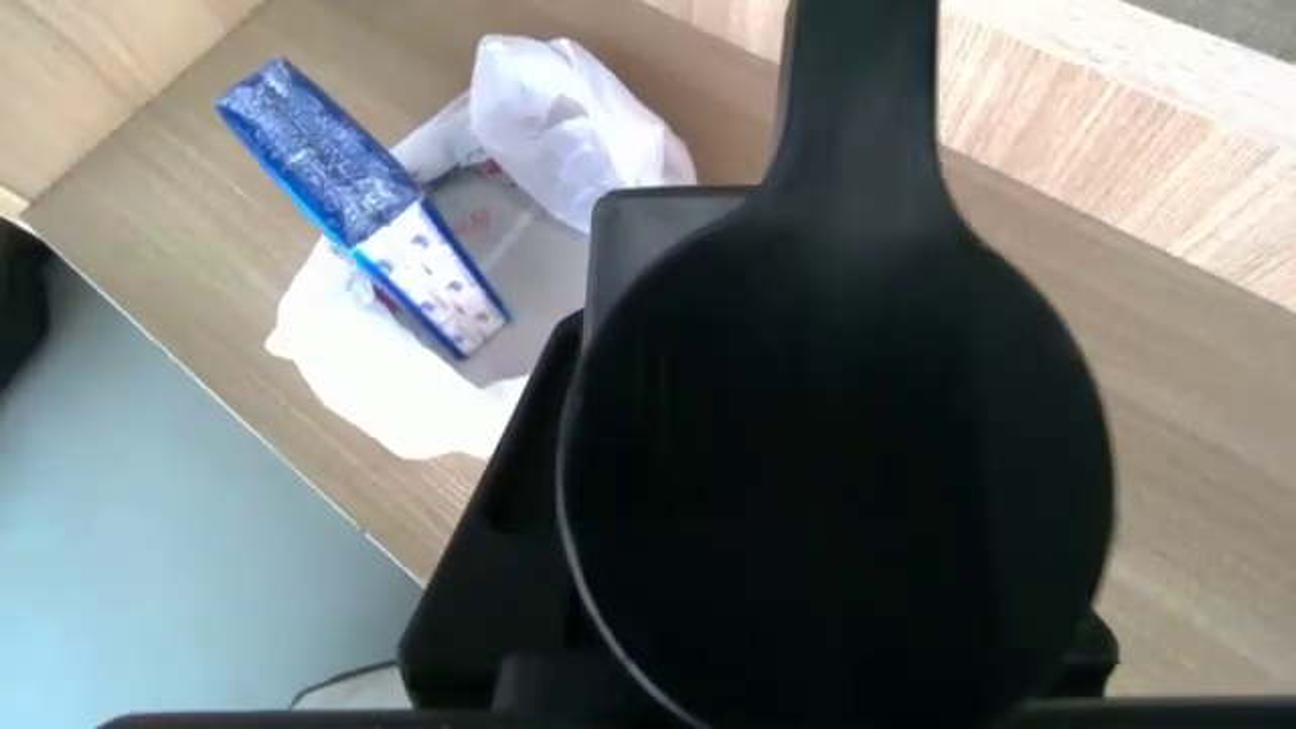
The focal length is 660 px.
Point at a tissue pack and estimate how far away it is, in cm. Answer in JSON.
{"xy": [357, 193], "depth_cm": 34.5}
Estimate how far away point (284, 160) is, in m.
0.357
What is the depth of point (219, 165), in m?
0.574
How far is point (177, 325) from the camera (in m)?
0.517
